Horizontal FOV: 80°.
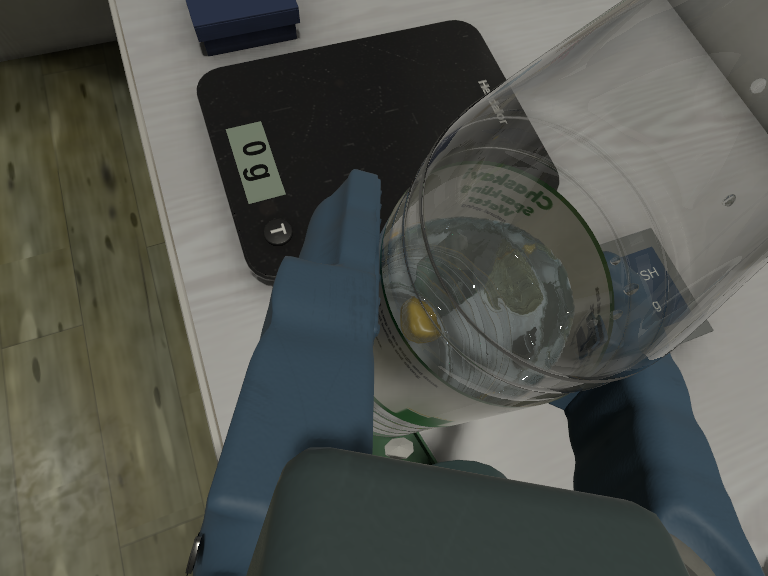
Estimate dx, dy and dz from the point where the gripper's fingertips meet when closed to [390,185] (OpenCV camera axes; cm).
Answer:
(0.9, -4.6, 15.4)

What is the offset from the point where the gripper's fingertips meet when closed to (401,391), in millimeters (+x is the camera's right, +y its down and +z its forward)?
(9, 49, -30)

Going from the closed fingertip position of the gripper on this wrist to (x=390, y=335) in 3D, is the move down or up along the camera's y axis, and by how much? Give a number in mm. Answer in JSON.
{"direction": "down", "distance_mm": 33}

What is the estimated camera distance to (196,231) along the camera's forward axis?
0.299 meters

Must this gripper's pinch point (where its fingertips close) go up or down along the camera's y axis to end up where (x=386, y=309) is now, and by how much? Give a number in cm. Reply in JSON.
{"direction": "down", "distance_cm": 2.7}

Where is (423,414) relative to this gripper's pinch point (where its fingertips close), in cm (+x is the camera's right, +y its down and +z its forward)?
(1.6, 5.7, -2.3)

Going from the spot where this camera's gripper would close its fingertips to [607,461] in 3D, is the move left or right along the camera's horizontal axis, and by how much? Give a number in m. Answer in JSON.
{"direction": "right", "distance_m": 0.053}

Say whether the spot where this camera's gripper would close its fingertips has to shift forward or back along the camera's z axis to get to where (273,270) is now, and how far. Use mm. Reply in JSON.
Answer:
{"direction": "forward", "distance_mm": 126}

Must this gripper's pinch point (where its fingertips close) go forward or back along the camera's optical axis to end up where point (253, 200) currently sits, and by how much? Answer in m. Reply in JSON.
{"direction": "forward", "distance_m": 0.141}

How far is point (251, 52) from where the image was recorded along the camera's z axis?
0.355m

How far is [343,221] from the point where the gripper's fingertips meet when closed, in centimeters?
3.7

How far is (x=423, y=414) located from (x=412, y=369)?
27mm

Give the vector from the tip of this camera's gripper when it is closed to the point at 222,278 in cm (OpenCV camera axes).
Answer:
(-9.8, 1.6, 14.1)

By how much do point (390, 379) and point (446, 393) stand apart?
0.020 m

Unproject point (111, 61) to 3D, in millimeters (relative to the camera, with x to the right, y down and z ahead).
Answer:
(-759, -631, 1274)

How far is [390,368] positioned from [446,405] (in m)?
0.016

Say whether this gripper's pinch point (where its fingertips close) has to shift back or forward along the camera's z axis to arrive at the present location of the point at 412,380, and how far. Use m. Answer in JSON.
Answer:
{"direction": "back", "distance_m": 0.041}

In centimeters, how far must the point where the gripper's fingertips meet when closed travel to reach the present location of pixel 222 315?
16.8

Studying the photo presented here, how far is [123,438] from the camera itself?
37.28 inches

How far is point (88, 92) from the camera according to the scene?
123.2 cm
